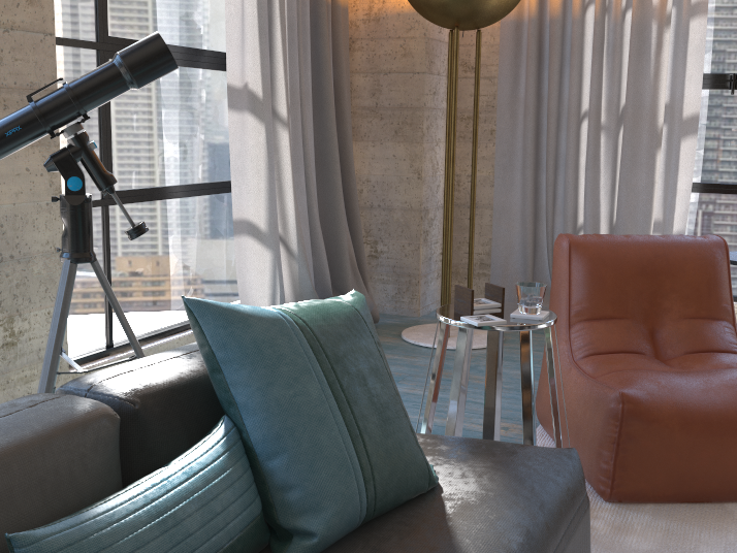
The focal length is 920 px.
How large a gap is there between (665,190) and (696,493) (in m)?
2.72

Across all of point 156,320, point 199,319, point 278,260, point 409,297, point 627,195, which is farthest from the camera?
point 409,297

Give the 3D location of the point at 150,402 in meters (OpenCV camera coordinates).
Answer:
(-0.39, 0.23, 1.65)

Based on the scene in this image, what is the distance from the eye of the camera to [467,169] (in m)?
5.82

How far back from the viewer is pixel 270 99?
4399 mm

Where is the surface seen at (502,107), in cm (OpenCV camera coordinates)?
(81, -102, 550)

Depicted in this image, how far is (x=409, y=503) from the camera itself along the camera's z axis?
1.86 meters

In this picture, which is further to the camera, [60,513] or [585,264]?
[585,264]

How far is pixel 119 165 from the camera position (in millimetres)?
3875

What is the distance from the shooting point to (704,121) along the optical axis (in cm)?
524

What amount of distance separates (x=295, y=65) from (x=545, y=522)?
3.19 metres

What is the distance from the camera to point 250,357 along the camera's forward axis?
1689mm

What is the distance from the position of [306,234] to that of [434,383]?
219cm

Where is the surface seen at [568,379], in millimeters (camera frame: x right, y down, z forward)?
(706, 363, 3210)

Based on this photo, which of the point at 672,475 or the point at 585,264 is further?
the point at 585,264

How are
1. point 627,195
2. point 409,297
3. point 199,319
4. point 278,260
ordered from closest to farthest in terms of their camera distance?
1. point 199,319
2. point 278,260
3. point 627,195
4. point 409,297

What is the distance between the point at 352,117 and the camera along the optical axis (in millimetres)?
5541

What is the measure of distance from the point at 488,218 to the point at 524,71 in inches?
37.2

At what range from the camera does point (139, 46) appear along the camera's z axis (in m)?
2.64

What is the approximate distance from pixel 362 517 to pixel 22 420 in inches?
24.7

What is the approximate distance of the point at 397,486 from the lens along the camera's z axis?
1797mm

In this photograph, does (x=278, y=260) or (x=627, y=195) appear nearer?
(x=278, y=260)

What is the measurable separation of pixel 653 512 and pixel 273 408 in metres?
1.58
